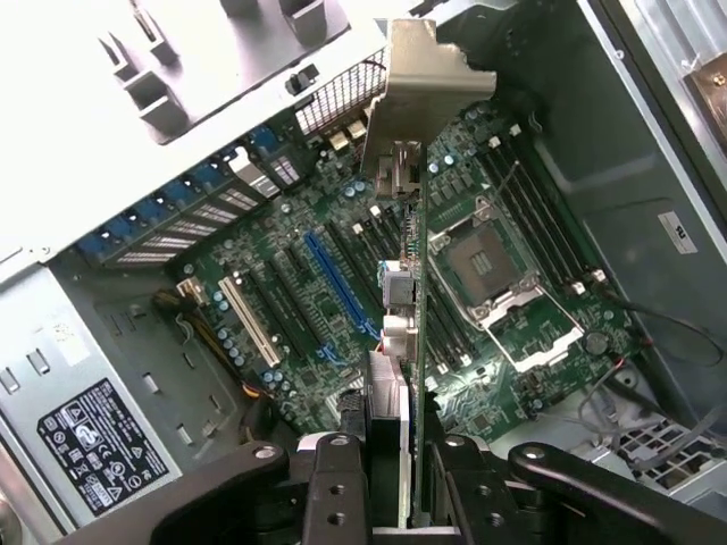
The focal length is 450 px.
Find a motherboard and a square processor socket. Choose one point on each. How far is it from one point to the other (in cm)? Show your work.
Motherboard: pixel (524, 329), depth ≈ 39.6 cm
Square processor socket: pixel (478, 258), depth ≈ 39.2 cm
Offset in the image plane ≈ 7.6 cm
Depth offset = 39.6 - 39.2 = 0.4 cm
Distance = √(offset in the image plane² + depth offset²) = √(7.6² + 0.4²) = 7.6 cm
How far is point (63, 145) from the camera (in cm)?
40.5
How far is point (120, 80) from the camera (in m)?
0.39
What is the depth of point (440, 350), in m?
0.39
